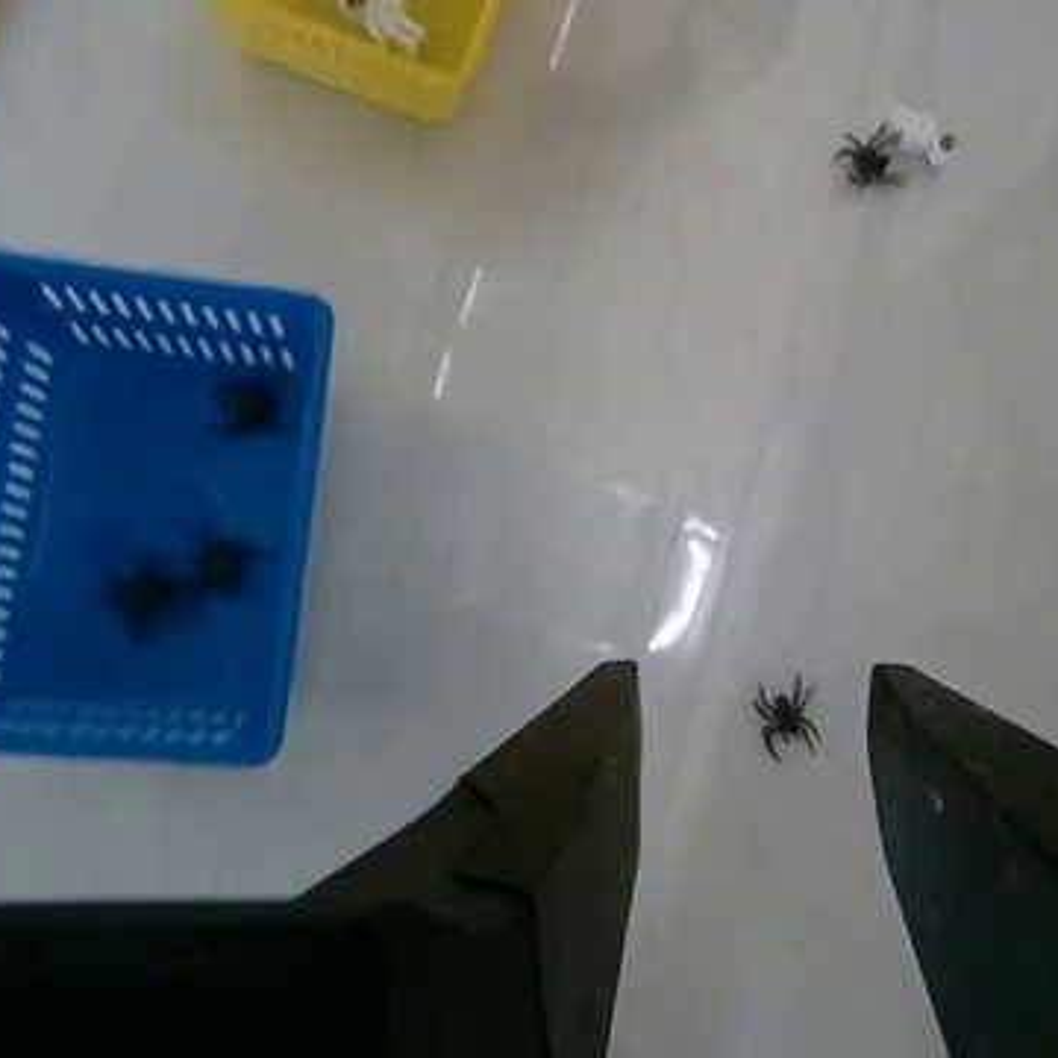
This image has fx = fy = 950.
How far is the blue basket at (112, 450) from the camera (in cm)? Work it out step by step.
Actual size: about 15.3 cm
Endpoints: (73, 756), (136, 273)
Apparent size = sqrt((136 - 73)^2 + (756 - 273)^2) = 487 px
Depth = focal length * actual size / apparent size = 950 * 15.3 / 487 = 29.8 cm
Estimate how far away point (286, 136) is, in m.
0.37
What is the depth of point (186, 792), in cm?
33.9
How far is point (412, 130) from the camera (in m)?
0.38
